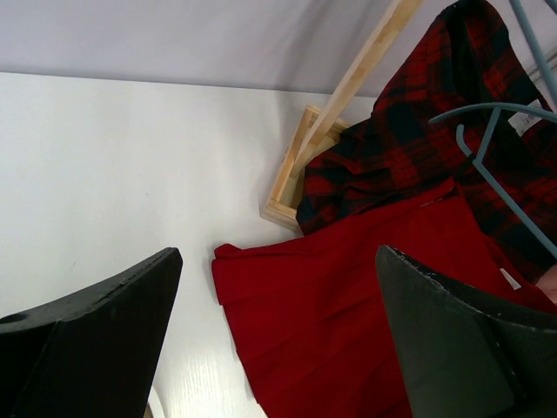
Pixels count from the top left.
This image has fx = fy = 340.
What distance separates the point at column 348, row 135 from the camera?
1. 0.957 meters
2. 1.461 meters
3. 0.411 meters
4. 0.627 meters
4.
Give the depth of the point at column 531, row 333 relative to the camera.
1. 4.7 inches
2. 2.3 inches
2.
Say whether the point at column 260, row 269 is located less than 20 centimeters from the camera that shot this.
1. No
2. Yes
1.
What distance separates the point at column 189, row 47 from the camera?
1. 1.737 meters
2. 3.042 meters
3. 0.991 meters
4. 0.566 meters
4.
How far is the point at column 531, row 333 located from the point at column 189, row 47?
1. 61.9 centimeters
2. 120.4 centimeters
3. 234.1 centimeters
1.
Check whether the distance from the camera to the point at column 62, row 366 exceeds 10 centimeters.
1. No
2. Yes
1.
